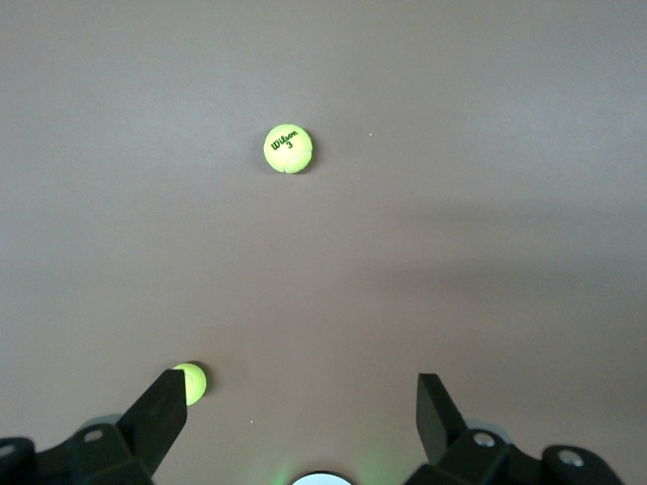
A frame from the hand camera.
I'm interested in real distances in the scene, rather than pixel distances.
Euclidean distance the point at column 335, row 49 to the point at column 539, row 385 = 63.9 centimeters.
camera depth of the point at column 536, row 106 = 57.5 centimeters.
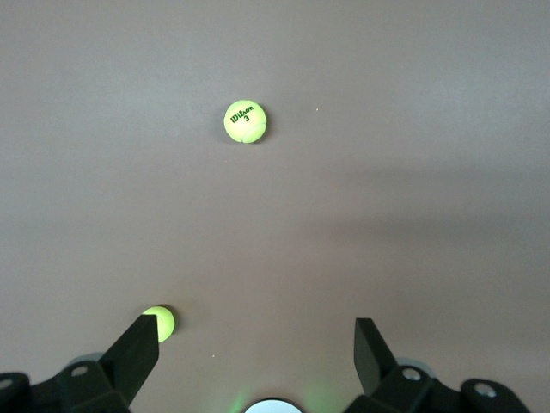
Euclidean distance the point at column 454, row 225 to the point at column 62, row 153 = 73.7 centimeters.
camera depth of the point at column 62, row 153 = 61.0 centimeters.
